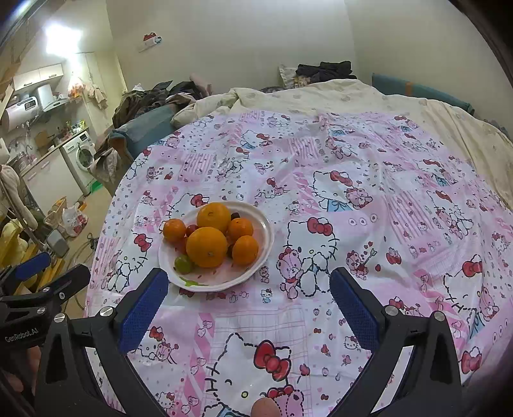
- will need to grip the orange near 207,245, how wide is it
Give it in centimetres.
= 6.3
- distance camera the white plate
Give it in centimetres.
= 28.7
- Tell me how far into the scene the orange near 207,245 sits, measured from the camera. Give it in centimetres.
= 28.1
